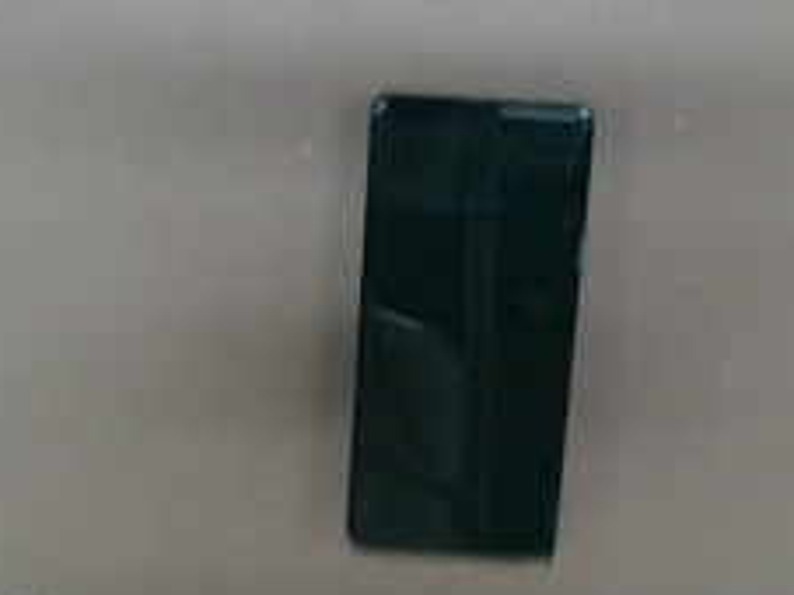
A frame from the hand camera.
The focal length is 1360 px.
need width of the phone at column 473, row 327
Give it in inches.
About 2.8 in
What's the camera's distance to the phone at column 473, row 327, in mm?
About 450 mm
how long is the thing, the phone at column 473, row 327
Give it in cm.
About 15.9 cm
